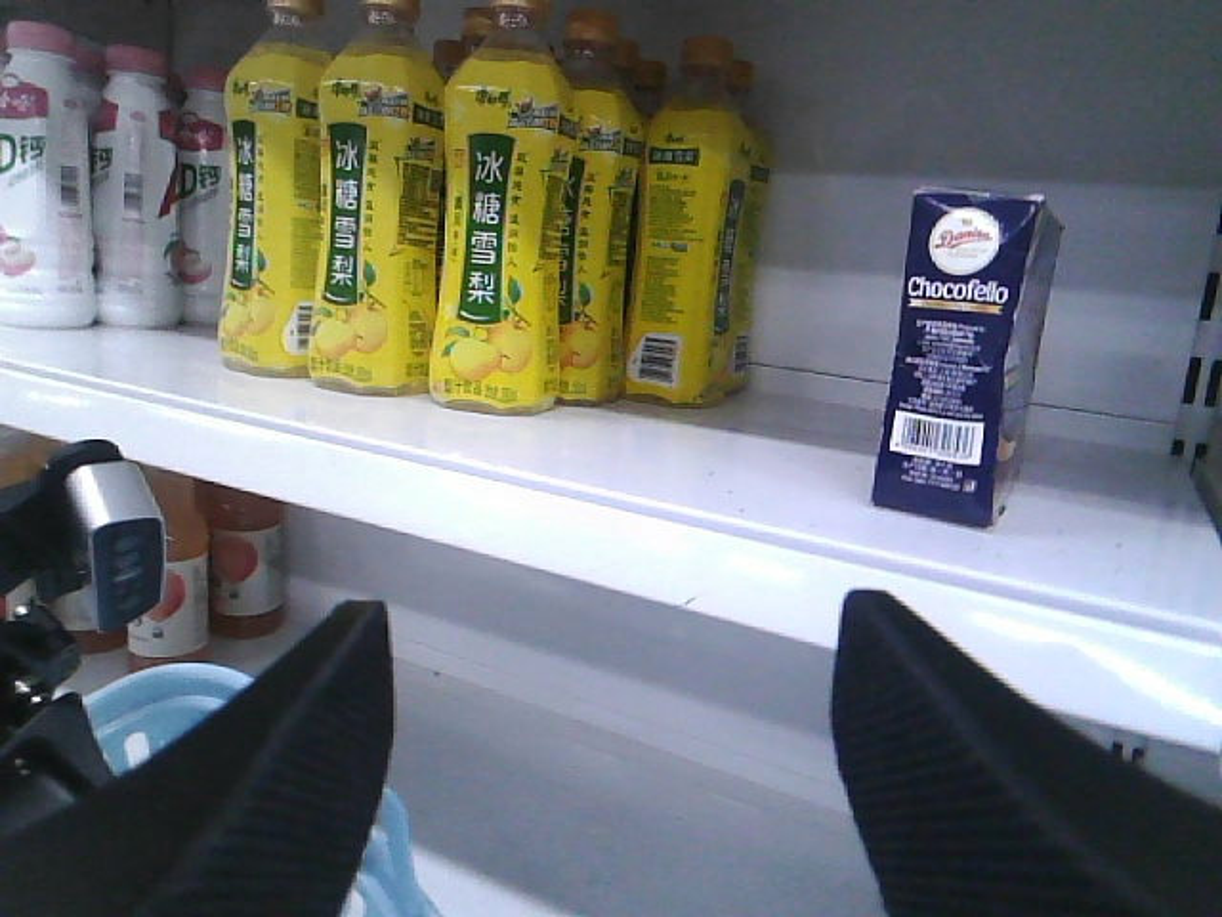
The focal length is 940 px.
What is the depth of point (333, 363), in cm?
49.7
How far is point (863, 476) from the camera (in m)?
0.41
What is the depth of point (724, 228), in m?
0.55
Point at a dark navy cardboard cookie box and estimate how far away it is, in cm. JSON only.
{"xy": [982, 249], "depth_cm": 32.0}
